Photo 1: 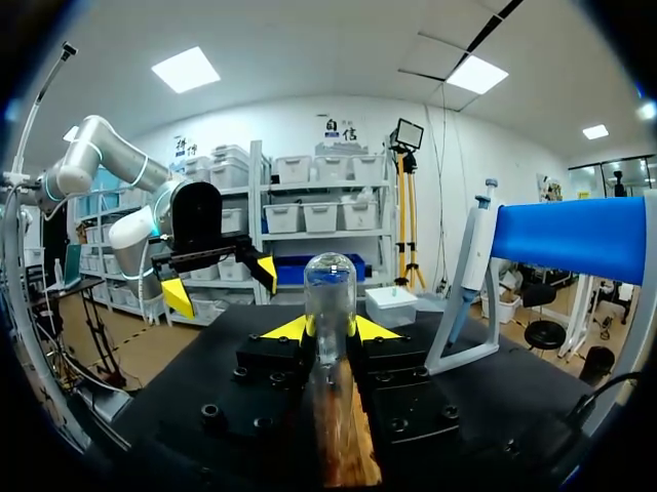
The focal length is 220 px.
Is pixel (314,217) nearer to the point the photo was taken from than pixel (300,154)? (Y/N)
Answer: Y
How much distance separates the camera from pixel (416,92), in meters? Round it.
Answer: Somewhere near 2.1 meters.
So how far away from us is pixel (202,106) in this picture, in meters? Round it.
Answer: Around 2.0 meters.
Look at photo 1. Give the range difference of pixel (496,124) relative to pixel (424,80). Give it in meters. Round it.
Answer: By about 0.6 meters.
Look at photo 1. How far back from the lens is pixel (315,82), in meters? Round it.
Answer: About 2.0 meters from the camera.
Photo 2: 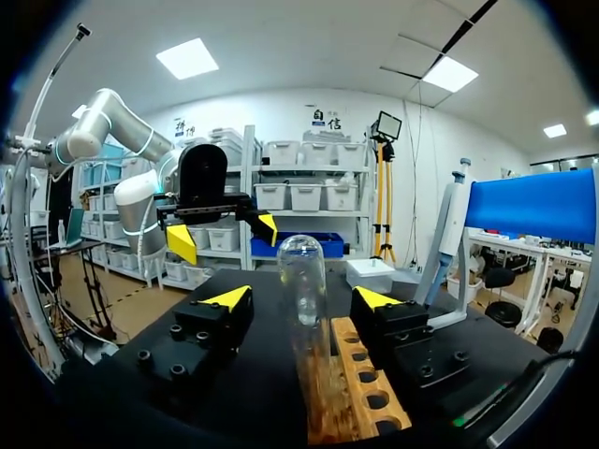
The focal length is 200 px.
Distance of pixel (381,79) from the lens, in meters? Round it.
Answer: 1.9 meters.
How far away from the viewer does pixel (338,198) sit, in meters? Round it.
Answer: It's roughly 1.7 meters from the lens.
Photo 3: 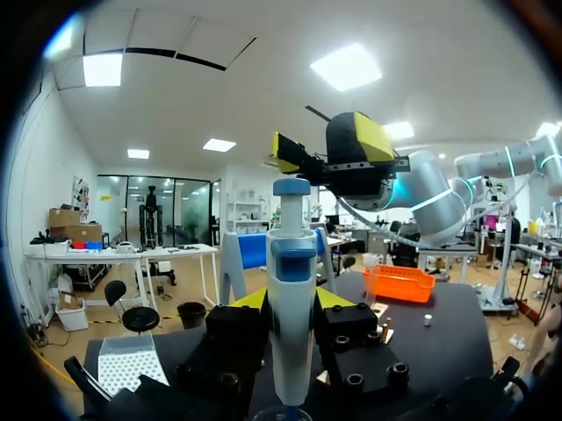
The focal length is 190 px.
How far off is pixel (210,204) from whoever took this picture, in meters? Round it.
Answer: I'd say 5.8 meters.
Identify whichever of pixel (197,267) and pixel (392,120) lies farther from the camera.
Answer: Pixel (197,267) is farther.
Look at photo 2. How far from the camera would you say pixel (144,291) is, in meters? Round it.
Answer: It's roughly 1.7 meters from the lens.
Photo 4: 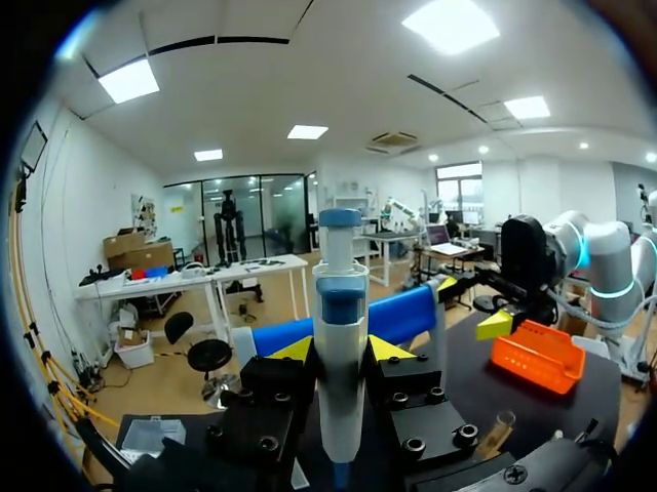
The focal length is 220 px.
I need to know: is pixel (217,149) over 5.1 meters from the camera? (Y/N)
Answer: N
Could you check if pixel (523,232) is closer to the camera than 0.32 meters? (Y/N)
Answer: Y
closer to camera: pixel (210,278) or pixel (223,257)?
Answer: Pixel (210,278) is closer.
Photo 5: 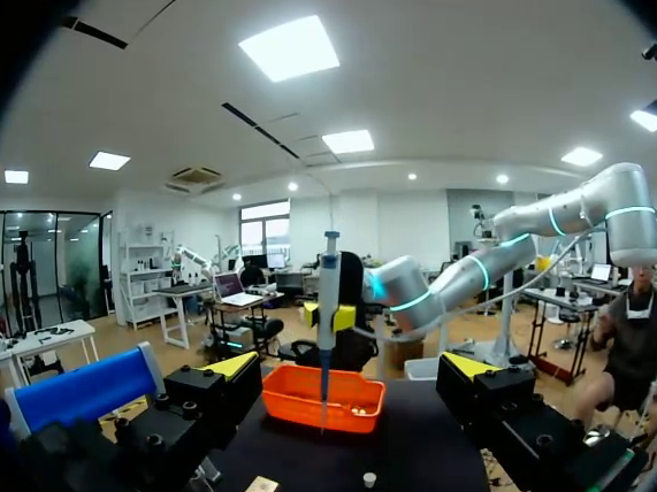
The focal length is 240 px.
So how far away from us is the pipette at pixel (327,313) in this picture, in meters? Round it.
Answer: Approximately 0.3 meters.
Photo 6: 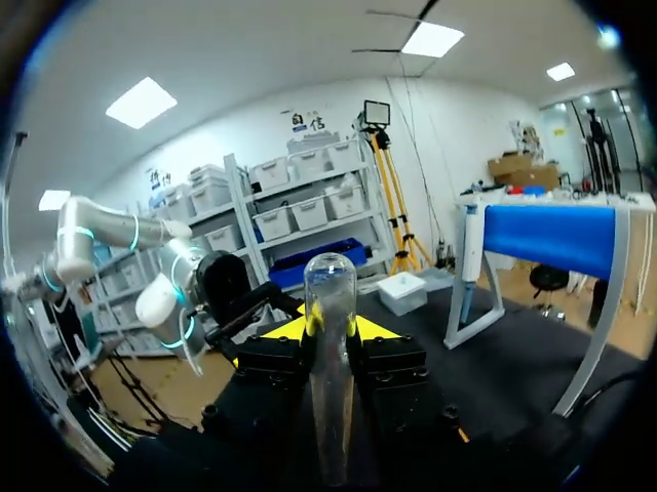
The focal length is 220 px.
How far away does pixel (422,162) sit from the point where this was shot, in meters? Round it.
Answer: Around 2.4 meters.
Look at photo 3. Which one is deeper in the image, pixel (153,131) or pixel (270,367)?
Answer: My answer is pixel (153,131).
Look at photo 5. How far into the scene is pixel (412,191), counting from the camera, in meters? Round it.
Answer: 5.1 meters or so.
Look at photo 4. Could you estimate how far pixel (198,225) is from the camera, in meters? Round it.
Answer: The depth is 4.7 meters.
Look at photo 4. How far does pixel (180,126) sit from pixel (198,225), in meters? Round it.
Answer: approx 3.1 meters
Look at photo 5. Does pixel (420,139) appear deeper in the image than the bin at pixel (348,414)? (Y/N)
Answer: Y
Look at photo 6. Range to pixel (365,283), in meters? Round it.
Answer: I'd say 2.0 meters.
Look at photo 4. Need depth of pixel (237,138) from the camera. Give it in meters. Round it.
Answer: 3.1 meters from the camera.
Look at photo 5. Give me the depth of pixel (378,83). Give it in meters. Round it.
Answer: Pixel (378,83) sits about 1.8 meters away.
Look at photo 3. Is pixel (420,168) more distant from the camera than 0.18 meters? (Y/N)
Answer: Y
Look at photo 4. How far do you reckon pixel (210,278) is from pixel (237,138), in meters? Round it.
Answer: About 2.9 meters, straight-line.
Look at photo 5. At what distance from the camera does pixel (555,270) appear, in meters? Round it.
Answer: It's 2.6 meters away.
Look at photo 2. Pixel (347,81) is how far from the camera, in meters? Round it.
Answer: It's about 2.1 meters away.
